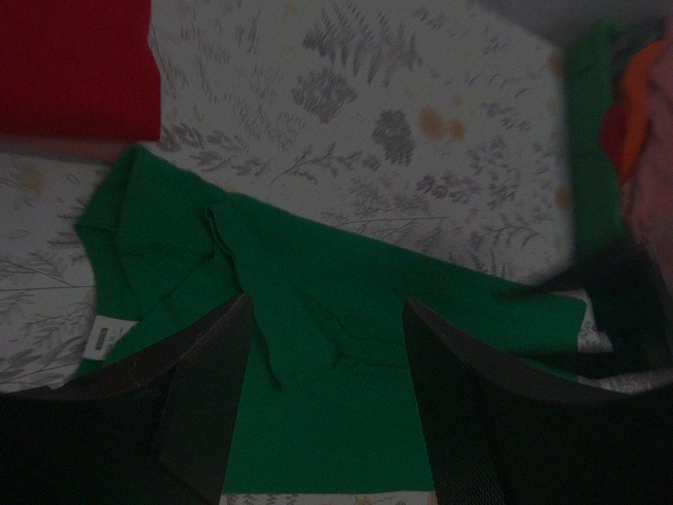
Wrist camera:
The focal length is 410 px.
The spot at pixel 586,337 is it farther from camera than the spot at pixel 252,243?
Yes
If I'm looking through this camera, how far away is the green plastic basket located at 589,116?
57.9 centimeters
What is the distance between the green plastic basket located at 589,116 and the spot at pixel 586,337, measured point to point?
31.9 centimeters
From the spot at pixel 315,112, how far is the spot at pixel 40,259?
25.8 centimeters
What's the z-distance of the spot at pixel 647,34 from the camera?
58.8 centimeters
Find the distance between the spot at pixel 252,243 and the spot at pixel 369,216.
13.7 centimeters
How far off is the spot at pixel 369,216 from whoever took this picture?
41.7 centimeters
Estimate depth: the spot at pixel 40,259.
27.7 centimeters
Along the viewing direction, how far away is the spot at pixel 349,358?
38.1 centimeters
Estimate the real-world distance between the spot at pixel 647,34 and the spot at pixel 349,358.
63.8 centimeters
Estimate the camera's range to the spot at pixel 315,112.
39.4 centimeters
